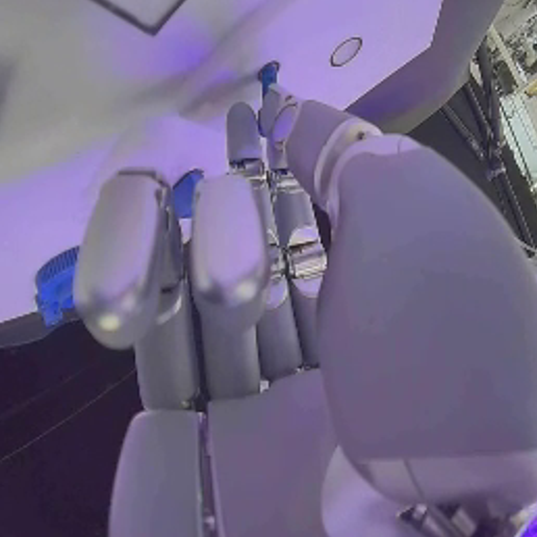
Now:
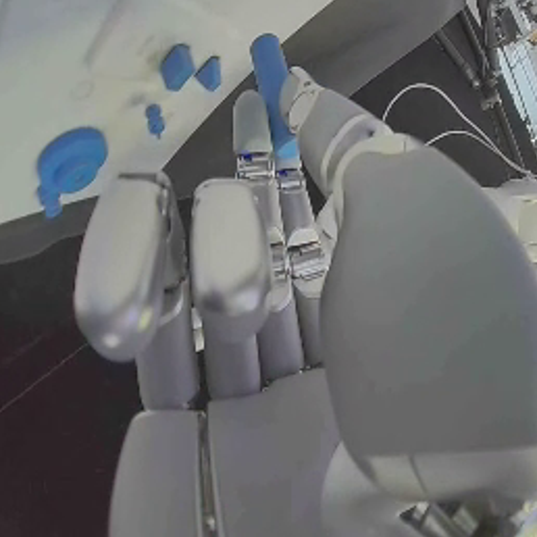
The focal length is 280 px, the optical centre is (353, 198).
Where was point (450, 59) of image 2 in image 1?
[455, 130]
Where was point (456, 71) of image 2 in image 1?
[462, 142]
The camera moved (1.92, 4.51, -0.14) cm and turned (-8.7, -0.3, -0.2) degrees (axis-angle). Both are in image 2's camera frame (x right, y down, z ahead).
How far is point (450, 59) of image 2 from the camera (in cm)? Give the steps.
In image 1: (455, 130)
Lens distortion: too large to triangulate
Depth ≈ 66.9 cm
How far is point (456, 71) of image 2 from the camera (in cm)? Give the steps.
In image 1: (462, 142)
Lens distortion: too large to triangulate
Depth ≈ 67.5 cm
